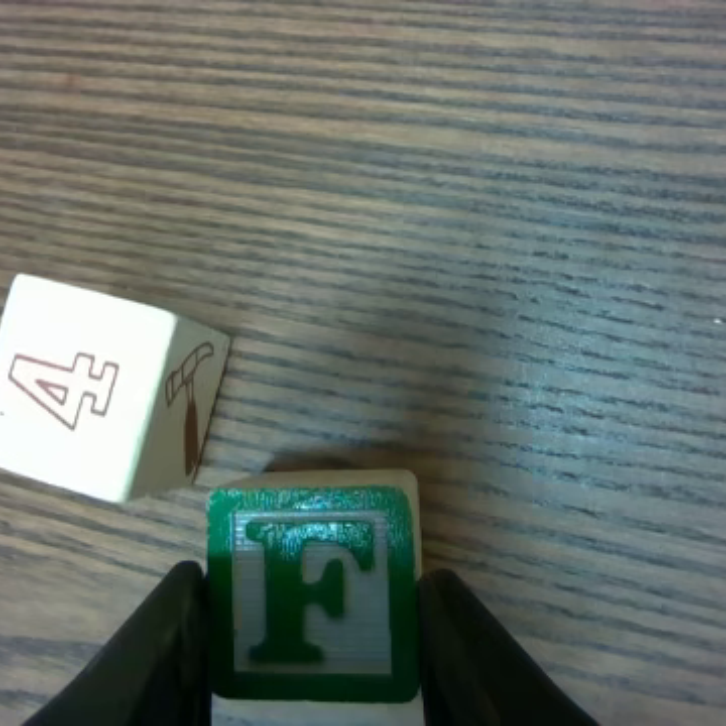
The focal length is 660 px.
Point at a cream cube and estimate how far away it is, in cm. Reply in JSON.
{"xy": [103, 374], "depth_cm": 10.1}
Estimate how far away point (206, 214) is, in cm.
13.4
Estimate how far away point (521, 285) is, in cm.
12.3
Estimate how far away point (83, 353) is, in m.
0.102
